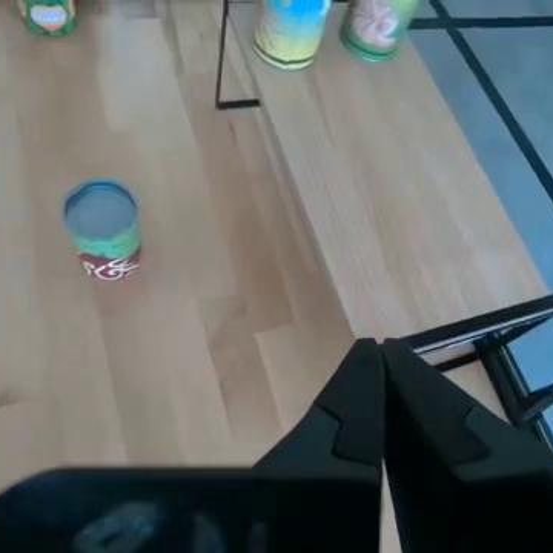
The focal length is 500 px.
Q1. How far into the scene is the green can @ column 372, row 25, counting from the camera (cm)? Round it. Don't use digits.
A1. forty-nine centimetres

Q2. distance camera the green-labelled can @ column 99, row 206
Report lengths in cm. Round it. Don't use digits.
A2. forty-five centimetres

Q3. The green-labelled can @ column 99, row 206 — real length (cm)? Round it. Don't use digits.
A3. nine centimetres

